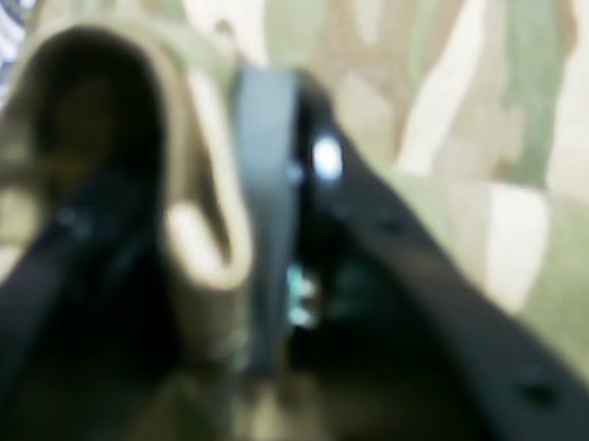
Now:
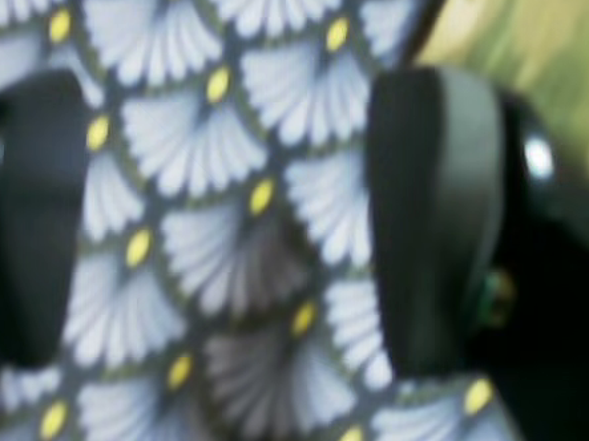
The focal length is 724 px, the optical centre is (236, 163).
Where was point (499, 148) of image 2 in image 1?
moved
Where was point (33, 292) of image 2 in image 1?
on the gripper
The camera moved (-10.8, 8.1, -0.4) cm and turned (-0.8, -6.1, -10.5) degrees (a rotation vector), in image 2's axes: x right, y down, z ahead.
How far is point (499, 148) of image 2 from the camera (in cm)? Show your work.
Match in image 1: it moved, so can't triangulate
Depth ~ 8.5 cm
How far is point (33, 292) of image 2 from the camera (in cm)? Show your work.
Match in image 1: it moves with the camera, so can't triangulate
Depth ~ 9.2 cm
